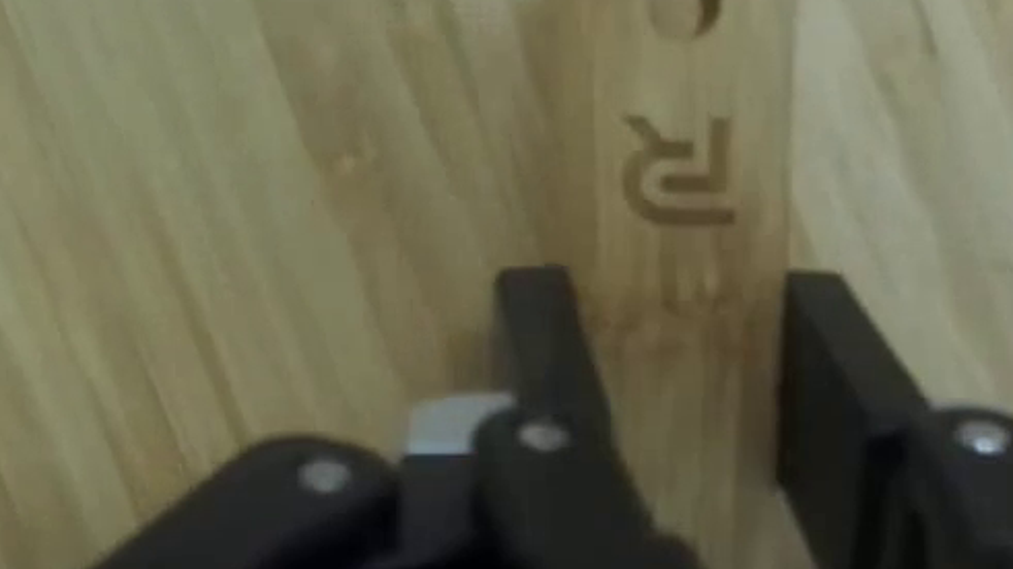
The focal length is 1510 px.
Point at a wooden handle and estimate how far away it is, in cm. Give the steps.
Pixel: (673, 5)
Opposite edges: (560, 247), (787, 253)
Apparent size = sqrt((787 - 560)**2 + (253 - 247)**2) = 227 px
Physical size ~ 2.5 cm
Distance = focal length * physical size / apparent size = 1510 * 2.5 / 227 = 16.6 cm
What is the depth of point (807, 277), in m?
0.164
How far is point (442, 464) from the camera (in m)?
0.133
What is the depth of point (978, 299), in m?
0.195
